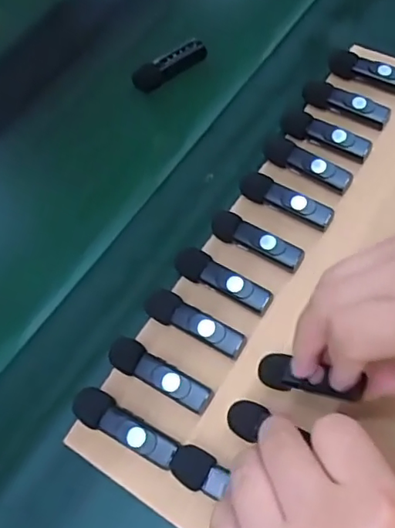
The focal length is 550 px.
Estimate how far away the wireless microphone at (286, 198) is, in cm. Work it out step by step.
Edge pixels: (241, 180), (331, 220)
Actual size across the line of sight ≈ 6.5 cm
Size in the image = √((331 − 241)² + (220 − 180)²) = 98 px
Depth = focal length × actual size / size in the image = 550 × 6.5 / 98 = 36.5 cm
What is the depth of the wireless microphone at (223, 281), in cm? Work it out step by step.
Edge pixels: (177, 255), (267, 309)
Actual size across the line of sight ≈ 6.4 cm
Size in the image = √((267 − 177)² + (309 − 255)²) = 105 px
Depth = focal length × actual size / size in the image = 550 × 6.4 / 105 = 33.5 cm
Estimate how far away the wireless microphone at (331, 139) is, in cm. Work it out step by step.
Edge pixels: (282, 117), (368, 155)
Actual size across the line of sight ≈ 6.5 cm
Size in the image = √((368 − 282)² + (155 − 117)²) = 94 px
Depth = focal length × actual size / size in the image = 550 × 6.5 / 94 = 38.0 cm
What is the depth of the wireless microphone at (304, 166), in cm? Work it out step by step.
Edge pixels: (265, 143), (349, 186)
Actual size across the line of sight ≈ 6.4 cm
Size in the image = √((349 − 265)² + (186 − 143)²) = 94 px
Depth = focal length × actual size / size in the image = 550 × 6.4 / 94 = 37.4 cm
